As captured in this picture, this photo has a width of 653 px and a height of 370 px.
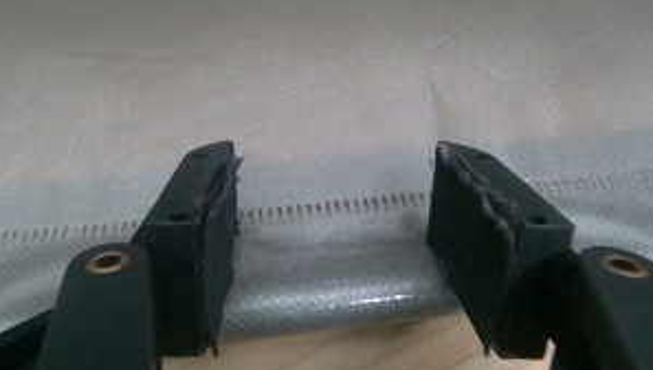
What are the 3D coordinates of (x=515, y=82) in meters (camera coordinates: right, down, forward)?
(0.047, -0.026, 0.123)

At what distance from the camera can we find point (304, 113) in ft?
0.368

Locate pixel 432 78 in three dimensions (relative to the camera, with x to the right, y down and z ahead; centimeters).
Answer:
(2.6, -2.7, 12.1)

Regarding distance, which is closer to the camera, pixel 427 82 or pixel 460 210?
pixel 460 210

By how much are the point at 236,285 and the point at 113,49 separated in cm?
7.6

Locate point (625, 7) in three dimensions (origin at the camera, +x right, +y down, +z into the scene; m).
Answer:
(0.089, -0.053, 0.145)

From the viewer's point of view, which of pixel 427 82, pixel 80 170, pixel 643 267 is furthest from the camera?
pixel 427 82

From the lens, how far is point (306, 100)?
115 millimetres

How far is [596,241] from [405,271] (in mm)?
39

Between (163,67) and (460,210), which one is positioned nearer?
(460,210)

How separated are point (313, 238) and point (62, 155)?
0.058m

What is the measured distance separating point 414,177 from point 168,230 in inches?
2.20

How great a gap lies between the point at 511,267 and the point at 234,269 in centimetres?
4.8

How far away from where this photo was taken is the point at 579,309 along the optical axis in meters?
0.065

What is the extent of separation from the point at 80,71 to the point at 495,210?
103mm

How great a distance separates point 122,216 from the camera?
0.095 metres

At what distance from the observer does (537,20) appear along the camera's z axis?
13.9 cm

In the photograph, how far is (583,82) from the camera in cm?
12.4

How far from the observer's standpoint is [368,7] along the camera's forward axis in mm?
144

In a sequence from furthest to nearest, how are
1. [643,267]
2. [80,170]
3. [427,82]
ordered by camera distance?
[427,82] → [80,170] → [643,267]

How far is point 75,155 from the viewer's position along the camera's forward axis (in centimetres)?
10.0

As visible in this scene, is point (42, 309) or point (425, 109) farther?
point (425, 109)

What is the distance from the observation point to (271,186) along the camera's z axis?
0.330 feet
